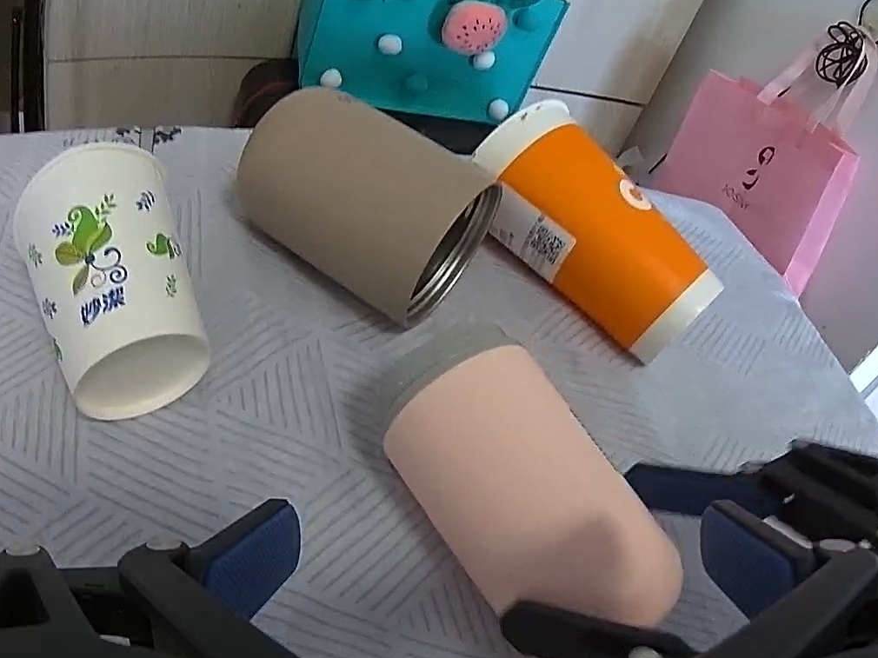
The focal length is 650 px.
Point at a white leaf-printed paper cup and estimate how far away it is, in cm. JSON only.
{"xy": [92, 224], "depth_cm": 18.1}
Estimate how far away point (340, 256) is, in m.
0.26
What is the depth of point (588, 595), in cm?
18.2
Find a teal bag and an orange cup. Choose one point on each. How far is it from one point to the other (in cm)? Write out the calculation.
Teal bag: pixel (410, 20), depth ≈ 64.8 cm
Orange cup: pixel (570, 216), depth ≈ 31.1 cm
Gap across the image ≈ 33.1 cm
Depth gap = 64.8 - 31.1 = 33.7 cm
Straight-line distance = √(gap across the image² + depth gap²) = √(33.1² + 33.7²) = 47.2 cm
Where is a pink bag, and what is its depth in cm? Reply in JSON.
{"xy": [748, 153], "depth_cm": 91.1}
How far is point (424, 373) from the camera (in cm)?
20.7
